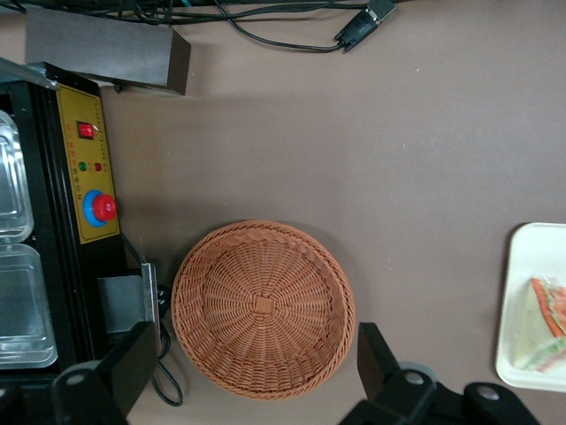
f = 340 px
Query: Tell me if the basket near [263, 308] is nearer to the camera than 0.27 meters. Return a boolean.
Result: False
Query: Depth estimate for pixel [255, 73], please. I need it in meters. Leave out the unit.
Result: 0.543
Query: Pixel [463, 155] is how far from the camera in meters? Leave out the unit.
Result: 0.521
Query: depth from camera for the tray near [530, 240]
I need it in meters. Leave out the unit.
Result: 0.521
Query: Work out how far the sandwich near [539, 325] is from the camera's viewpoint. I need it in meters. Leave out the unit.
Result: 0.476
